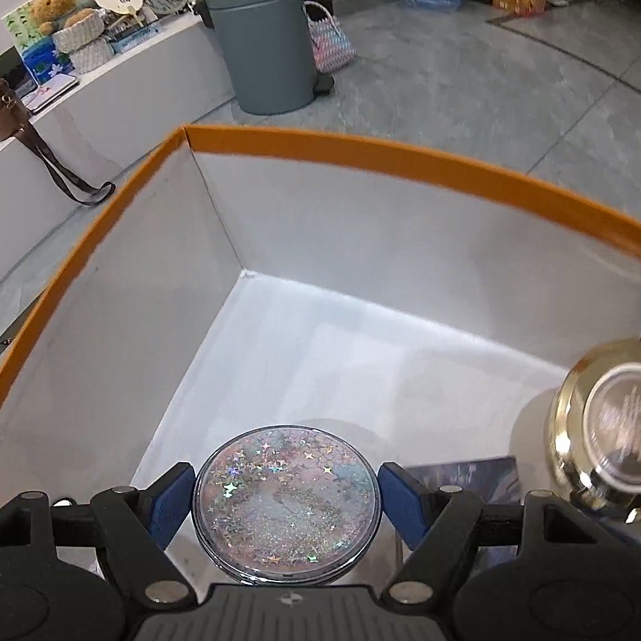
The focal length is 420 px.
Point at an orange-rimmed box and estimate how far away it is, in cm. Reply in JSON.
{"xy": [345, 147], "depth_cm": 14.6}
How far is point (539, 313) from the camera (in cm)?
17.7
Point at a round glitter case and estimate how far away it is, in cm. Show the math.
Pixel: (285, 503)
Edge pixels: (191, 505), (380, 505)
Size in pixels = 380 - 191 = 189 px
True size ≈ 5.8 cm
Depth = focal length * true size / size in pixels = 420 * 5.8 / 189 = 12.9 cm
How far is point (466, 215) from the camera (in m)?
0.15
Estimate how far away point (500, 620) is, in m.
0.05
